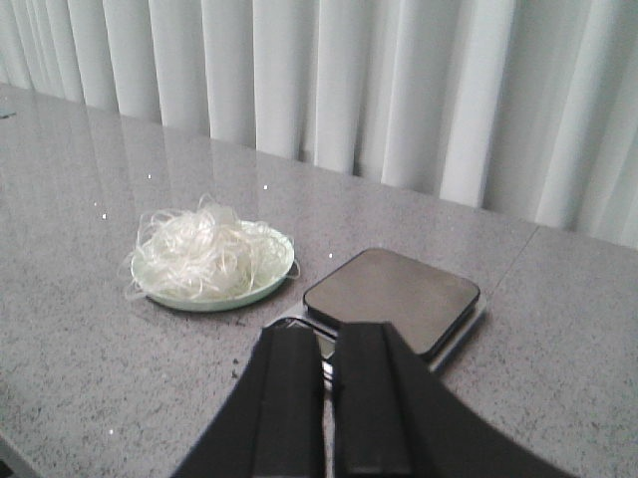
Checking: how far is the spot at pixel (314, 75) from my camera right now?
Looks like 89.0 centimetres.
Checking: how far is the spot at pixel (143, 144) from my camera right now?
Looks like 101.1 centimetres.
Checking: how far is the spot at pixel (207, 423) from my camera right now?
Looks like 38.4 centimetres.
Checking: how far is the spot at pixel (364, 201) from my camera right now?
Looks like 78.2 centimetres.
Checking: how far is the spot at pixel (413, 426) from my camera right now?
Looks like 7.4 centimetres.
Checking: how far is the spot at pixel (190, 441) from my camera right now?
Looks like 36.9 centimetres.
